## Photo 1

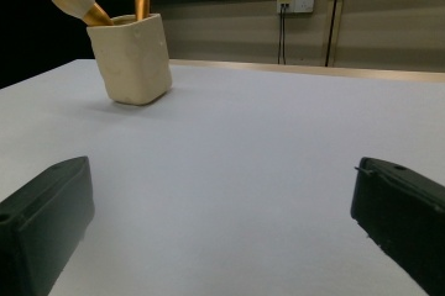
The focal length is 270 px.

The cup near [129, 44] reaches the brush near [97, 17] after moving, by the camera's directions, 4.4 cm to the left, 4.1 cm up and 1.5 cm forward.
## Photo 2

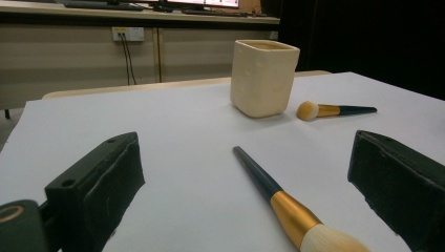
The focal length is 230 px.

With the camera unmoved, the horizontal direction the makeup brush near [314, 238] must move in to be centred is left.
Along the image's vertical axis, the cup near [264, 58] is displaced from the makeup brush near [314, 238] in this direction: up.
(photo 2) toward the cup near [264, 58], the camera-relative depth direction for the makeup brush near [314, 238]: farther
